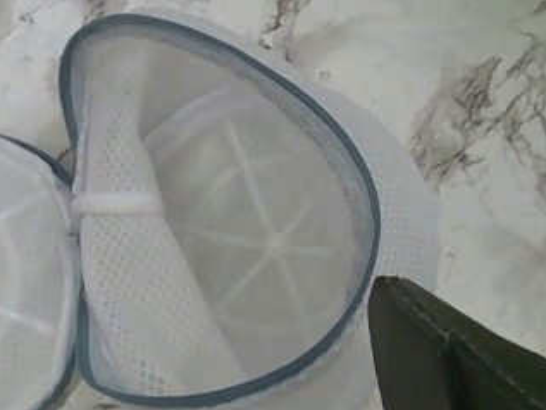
Input: depth from camera for the unzipped bag at (231, 209)
Report lengths in cm. Tell me briefly.
Output: Depth: 37.8 centimetres.
